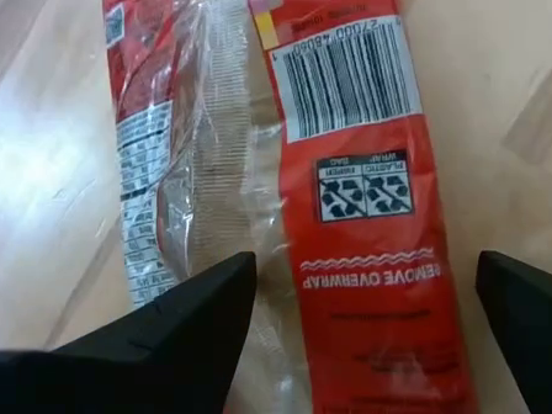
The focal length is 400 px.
**Question:** In the wrist image, what vertical offset does the food packet seen at [356, 155] have from the end effector's pointing axis?
Options: down: 3.1 cm | up: 3.1 cm
**Answer:** up: 3.1 cm

**Question:** What lateral offset do the fingertips have to make up to be aligned with the food packet seen at [356, 155]?
**Answer:** left: 0.5 cm

